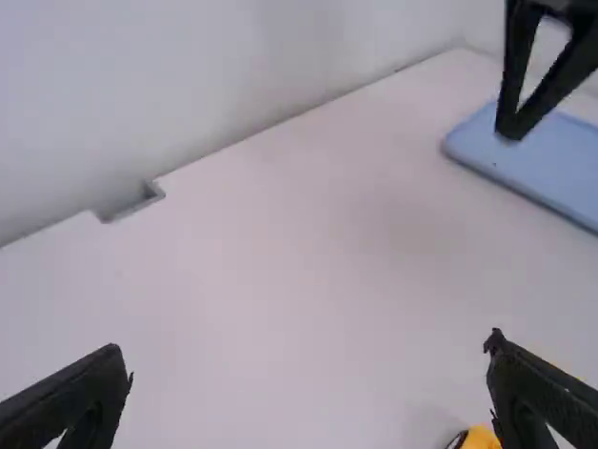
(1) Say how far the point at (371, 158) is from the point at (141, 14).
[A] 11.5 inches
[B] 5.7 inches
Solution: A
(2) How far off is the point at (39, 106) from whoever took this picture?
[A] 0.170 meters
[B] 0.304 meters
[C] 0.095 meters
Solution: B
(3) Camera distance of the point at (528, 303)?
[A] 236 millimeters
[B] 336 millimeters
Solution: B
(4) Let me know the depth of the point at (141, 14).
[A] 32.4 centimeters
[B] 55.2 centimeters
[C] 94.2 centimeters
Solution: A
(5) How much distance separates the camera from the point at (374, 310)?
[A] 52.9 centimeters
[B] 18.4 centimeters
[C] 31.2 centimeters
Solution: C
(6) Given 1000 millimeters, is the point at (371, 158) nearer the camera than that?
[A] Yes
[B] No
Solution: A
